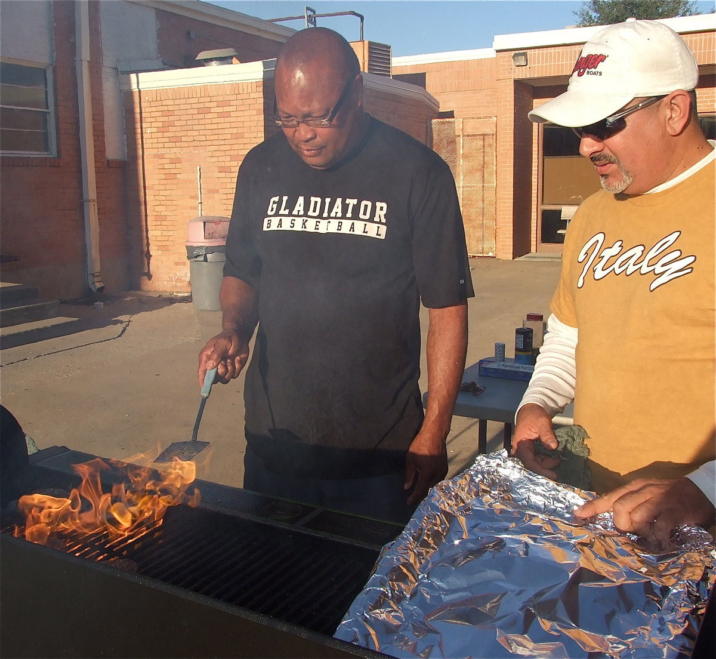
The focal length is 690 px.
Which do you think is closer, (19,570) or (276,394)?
(19,570)

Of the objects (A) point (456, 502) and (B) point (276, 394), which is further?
(B) point (276, 394)

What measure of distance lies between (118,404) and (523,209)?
11330 mm

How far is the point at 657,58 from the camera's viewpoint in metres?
1.61

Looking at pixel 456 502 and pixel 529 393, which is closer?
pixel 456 502

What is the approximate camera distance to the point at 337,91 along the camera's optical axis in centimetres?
214

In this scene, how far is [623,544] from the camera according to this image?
1368mm

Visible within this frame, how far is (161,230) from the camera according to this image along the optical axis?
39.0 ft

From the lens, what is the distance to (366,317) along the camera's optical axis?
7.18 feet

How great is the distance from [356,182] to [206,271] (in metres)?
7.26

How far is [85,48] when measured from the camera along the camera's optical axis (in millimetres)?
10734

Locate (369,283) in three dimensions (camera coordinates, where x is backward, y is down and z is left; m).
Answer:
(-2.19, -0.15, -0.03)

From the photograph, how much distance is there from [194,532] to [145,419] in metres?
4.12

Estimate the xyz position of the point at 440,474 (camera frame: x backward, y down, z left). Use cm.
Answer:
(-221, 46, -26)

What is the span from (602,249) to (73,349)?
7.49m

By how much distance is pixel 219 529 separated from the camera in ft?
6.26

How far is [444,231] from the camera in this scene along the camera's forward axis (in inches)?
85.0

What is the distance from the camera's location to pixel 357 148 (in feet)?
7.37

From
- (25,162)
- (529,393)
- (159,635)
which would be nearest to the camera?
(159,635)

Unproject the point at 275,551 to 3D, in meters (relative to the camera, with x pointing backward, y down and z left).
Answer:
(-1.77, 0.57, 0.21)

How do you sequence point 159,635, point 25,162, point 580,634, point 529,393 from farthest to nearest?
point 25,162, point 529,393, point 159,635, point 580,634

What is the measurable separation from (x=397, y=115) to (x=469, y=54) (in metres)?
6.15

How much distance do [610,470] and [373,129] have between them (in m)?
1.29
